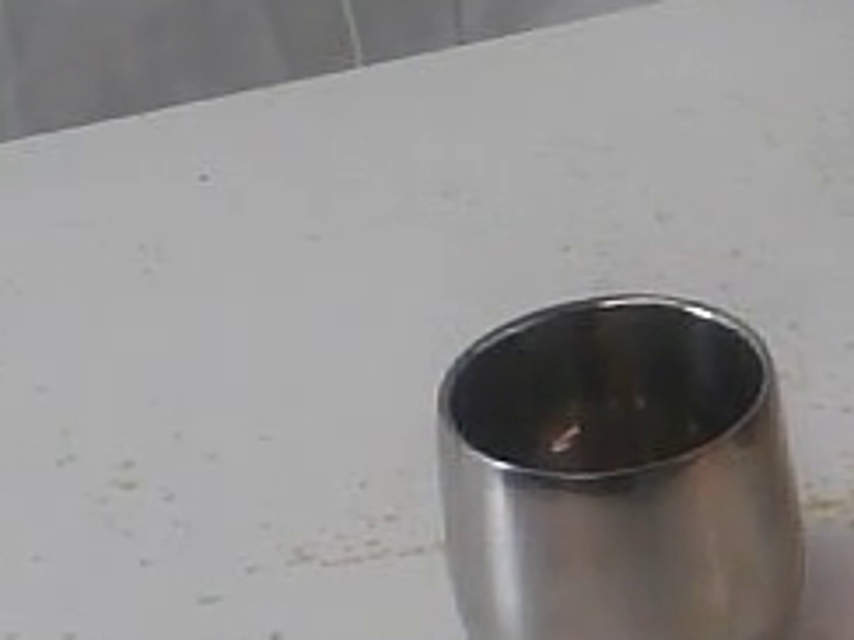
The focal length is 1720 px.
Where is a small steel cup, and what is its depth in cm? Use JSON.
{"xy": [645, 403], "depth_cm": 36.3}
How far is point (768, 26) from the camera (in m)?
0.668
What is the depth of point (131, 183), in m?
0.620
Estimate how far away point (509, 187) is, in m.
0.578
